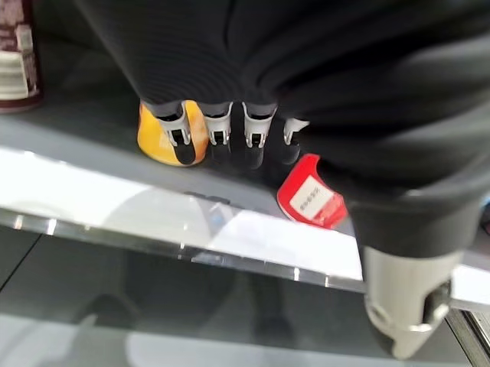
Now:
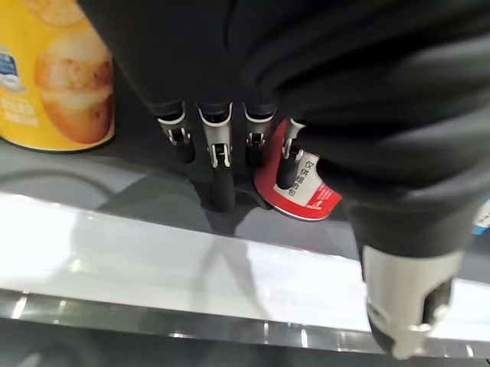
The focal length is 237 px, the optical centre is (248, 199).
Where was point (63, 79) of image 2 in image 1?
[200, 124]
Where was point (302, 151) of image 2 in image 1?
hidden
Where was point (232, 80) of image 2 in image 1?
on the gripper
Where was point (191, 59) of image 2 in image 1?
on the gripper
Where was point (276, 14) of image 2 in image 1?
on the gripper
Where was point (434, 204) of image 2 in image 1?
on the gripper
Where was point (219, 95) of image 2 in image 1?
on the gripper
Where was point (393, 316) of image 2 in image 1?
on the gripper
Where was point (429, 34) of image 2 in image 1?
on the gripper
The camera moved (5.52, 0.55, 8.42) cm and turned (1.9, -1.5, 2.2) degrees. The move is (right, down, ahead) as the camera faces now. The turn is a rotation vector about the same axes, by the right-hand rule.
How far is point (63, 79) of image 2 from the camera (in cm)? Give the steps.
In image 1: (200, 124)
Lens distortion: small
Without the rotation = (200, 124) rotated by (-1.9, 1.5, -2.2) degrees = (204, 135)
Disparity in x = 204 - 63 = 141 px
Pixels from centre = 204 - 248 = -44 px
Depth = (focal length * move right - pixels from centre * move ahead) / disparity = (237 * 5.52 - (-44) * 8.42) / 141 = (1308.24 - (-370.48)) / 141 = 1678.72 / 141 = 11.9 cm
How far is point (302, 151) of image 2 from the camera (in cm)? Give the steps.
In image 1: hidden, so can't triangulate
Estimated depth ~ 13.9 cm
